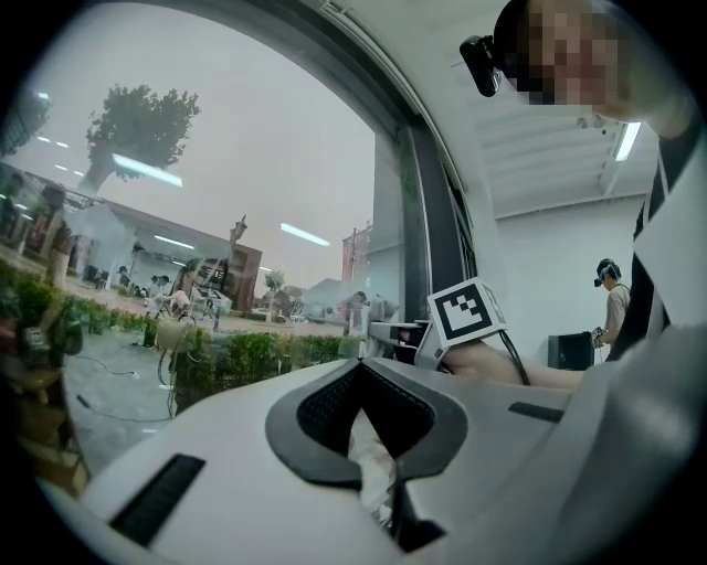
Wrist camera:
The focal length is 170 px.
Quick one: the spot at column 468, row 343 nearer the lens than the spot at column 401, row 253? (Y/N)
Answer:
Y.
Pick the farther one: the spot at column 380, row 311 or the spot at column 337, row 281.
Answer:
The spot at column 337, row 281.
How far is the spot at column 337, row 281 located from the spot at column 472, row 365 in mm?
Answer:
387 millimeters.
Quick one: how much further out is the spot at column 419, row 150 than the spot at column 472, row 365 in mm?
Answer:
612 millimeters.
